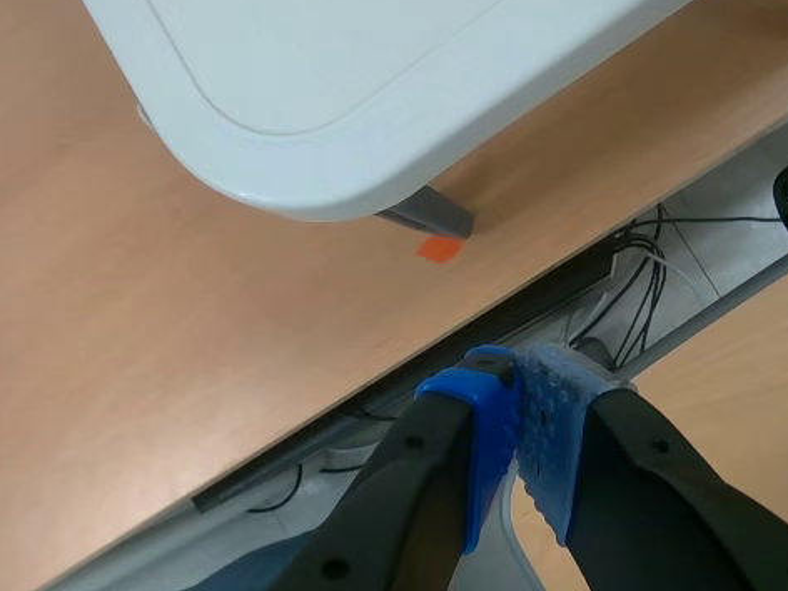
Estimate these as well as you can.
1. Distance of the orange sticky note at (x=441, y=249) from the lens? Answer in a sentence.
It's about 41.8 cm away.
